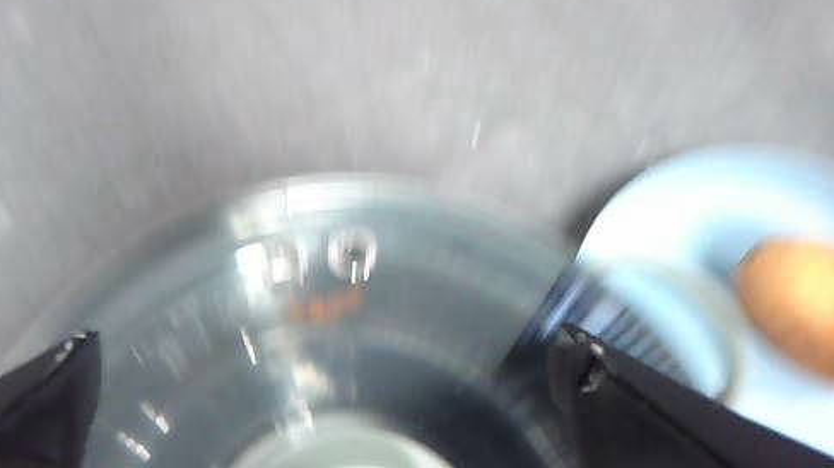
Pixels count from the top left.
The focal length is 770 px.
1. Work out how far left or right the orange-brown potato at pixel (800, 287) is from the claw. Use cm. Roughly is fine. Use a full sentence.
To be in line with the orange-brown potato at pixel (800, 287), the fingertips should slide 21 centimeters right.
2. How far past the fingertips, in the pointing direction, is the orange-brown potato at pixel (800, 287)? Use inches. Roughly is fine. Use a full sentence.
Looking down the gripper's axis, the fingertips are behind the orange-brown potato at pixel (800, 287) by 8 inches.
